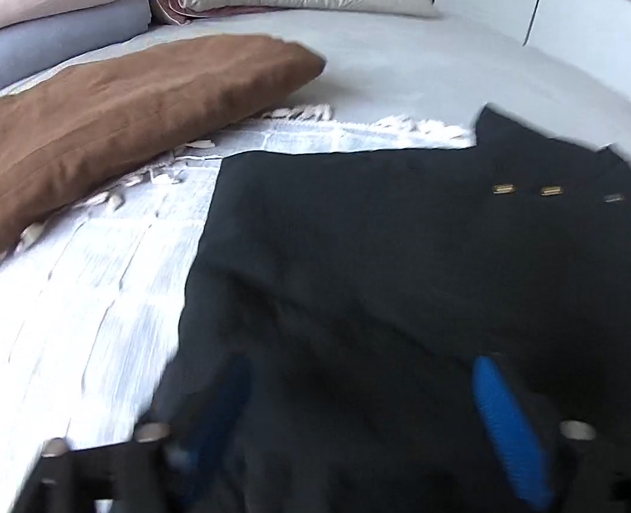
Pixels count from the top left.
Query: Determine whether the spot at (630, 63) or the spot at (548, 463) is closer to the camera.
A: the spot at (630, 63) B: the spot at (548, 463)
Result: B
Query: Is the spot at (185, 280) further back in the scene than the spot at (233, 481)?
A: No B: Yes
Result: B
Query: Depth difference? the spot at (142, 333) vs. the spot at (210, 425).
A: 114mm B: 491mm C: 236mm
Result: A
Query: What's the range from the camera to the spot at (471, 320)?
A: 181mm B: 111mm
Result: A
